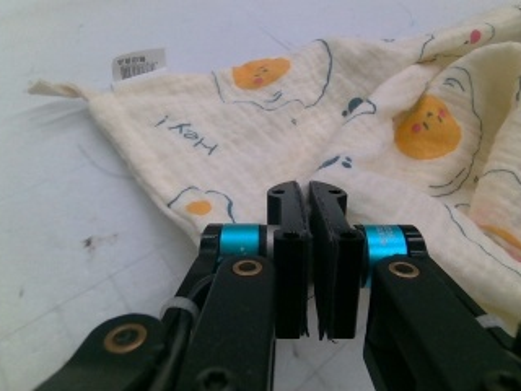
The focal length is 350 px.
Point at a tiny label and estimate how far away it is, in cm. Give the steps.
Location: (139, 64)
Edges: (112, 70), (164, 57)
Apparent span = √((164 − 112)² + (70 − 57)²) = 54 px
Real span ≈ 3.2 cm
Depth = focal length × real span / apparent span = 350 × 3.2 / 54 = 20.7 cm
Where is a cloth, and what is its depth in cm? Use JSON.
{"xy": [378, 139], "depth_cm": 16.8}
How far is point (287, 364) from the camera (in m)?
0.120
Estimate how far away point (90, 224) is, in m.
0.144
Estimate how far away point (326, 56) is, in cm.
19.9
